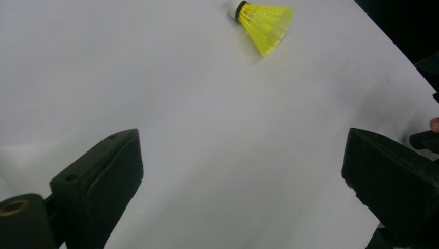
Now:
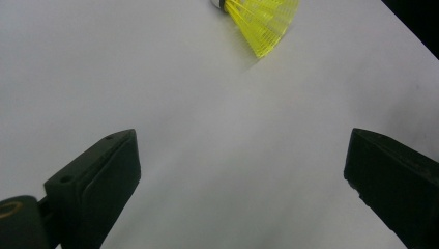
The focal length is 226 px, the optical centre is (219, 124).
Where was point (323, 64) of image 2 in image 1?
[312, 61]
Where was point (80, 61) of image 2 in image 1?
[141, 57]
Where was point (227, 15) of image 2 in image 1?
[240, 24]
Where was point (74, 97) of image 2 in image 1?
[139, 80]
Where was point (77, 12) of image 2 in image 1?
[137, 23]
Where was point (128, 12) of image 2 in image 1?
[171, 23]
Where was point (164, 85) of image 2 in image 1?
[196, 74]
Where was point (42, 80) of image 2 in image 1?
[120, 69]
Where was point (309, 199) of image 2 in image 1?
[296, 156]
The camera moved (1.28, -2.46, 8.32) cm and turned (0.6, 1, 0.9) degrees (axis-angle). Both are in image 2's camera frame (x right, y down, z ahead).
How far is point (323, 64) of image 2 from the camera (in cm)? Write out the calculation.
In image 1: (312, 61)
Lens distortion: small
With the camera's turn undone = (312, 61) rotated by (-0.6, -1, -0.9) degrees = (306, 63)
Parallax in x = 306 - 323 = -17 px
Pixels from centre = 306 - 219 = 87 px
Depth = (focal length * move right - pixels from centre * move ahead) / parallax = (226 * 1.28 - 87 * 8.32) / (-17) = (289.28 - 723.84) / (-17) = -434.56 / (-17) = 25.6 cm
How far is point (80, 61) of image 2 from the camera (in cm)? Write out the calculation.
In image 1: (141, 57)
Lens distortion: small
With the camera's turn undone = (141, 57) rotated by (-0.6, -1, -0.9) degrees = (136, 60)
Parallax in x = 136 - 80 = 56 px
Pixels from centre = 136 - 219 = -83 px
Depth = (focal length * move right - pixels from centre * move ahead) / parallax = (226 * 1.28 - (-83) * 8.32) / 56 = (289.28 - (-690.56)) / 56 = 979.84 / 56 = 17.5 cm
